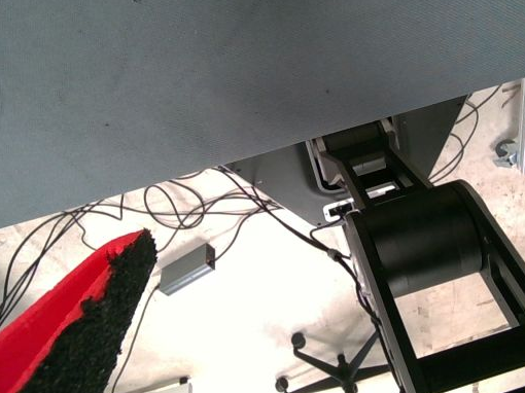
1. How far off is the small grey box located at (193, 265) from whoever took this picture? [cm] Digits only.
137.9
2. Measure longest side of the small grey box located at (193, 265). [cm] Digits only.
22.9
